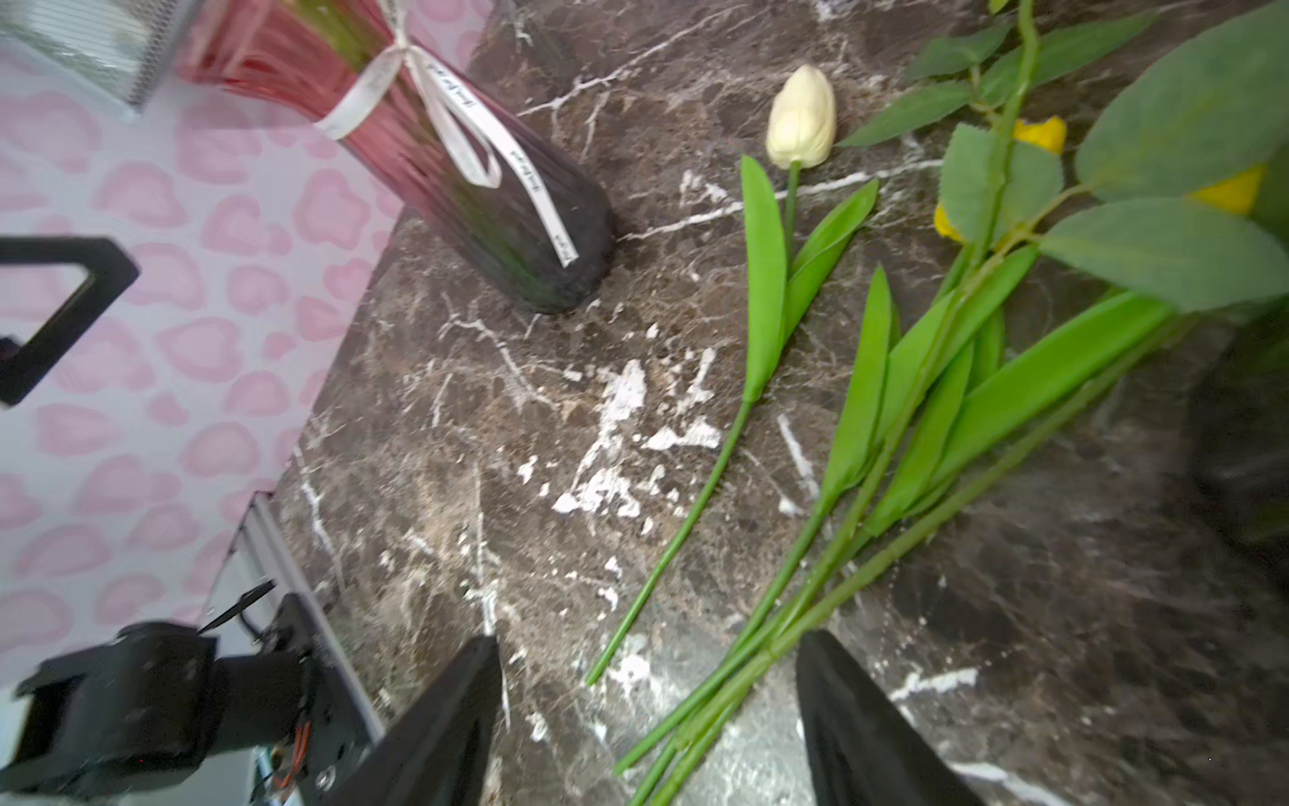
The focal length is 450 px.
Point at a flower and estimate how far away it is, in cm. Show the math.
Pixel: (803, 113)
Edges: (769, 116), (835, 116)
Size in pixels = 835 - 769 = 66 px
Real size ~ 3.4 cm
Distance from the camera = focal length * real size / size in pixels = 450 * 3.4 / 66 = 23.2 cm
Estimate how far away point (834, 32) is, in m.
0.279
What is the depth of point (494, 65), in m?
0.556
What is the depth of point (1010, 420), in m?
0.164
